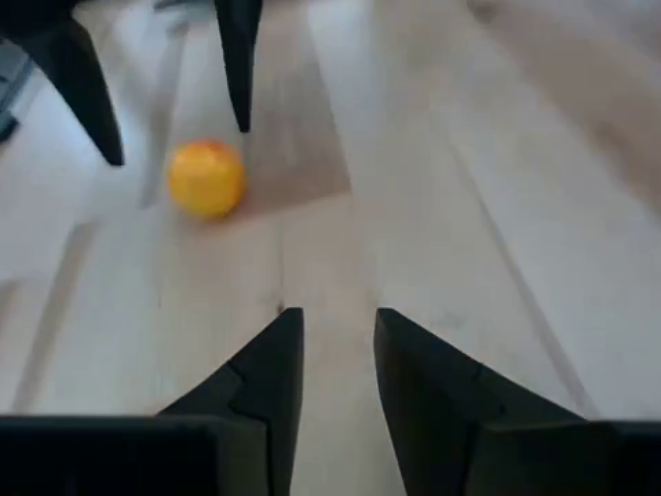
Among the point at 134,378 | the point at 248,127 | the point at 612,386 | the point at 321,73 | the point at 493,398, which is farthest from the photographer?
the point at 321,73

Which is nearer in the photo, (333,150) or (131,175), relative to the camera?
(333,150)

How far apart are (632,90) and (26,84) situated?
397 millimetres

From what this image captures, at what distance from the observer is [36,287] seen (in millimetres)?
183

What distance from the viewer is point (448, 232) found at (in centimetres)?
15.6

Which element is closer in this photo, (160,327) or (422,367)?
(422,367)

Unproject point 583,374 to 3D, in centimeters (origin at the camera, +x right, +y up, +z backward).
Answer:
(6.4, -3.2, -11.7)

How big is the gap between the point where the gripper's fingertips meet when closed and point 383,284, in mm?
41

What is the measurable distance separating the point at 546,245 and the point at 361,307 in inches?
2.39

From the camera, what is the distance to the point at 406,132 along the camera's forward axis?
0.641ft

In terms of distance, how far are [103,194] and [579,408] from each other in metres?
0.213

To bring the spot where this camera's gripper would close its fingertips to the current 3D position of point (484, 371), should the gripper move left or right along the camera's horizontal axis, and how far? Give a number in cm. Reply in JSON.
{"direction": "right", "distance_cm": 2.2}

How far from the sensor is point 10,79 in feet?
1.175

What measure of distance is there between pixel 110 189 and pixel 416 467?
0.651 ft

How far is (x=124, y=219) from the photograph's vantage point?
19.9cm

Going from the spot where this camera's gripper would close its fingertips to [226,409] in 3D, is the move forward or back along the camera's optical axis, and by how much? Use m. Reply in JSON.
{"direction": "back", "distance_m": 0.050}

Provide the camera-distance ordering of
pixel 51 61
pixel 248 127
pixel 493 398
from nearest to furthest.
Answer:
pixel 493 398 < pixel 51 61 < pixel 248 127

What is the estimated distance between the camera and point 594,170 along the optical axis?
0.525 feet

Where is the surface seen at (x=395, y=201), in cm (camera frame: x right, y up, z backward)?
(2.4, 1.7, -17.0)

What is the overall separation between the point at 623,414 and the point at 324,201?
115 mm

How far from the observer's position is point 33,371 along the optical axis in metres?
0.154

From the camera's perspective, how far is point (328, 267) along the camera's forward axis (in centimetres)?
15.7

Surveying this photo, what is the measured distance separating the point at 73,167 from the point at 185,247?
0.113 meters

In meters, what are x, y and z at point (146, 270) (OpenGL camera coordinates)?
(-0.074, -0.009, -0.175)

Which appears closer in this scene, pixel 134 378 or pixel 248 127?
pixel 134 378

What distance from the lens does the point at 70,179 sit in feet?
0.762

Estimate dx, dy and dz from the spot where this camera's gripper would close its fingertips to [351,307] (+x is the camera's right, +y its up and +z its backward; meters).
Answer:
(0.004, 0.000, -0.035)
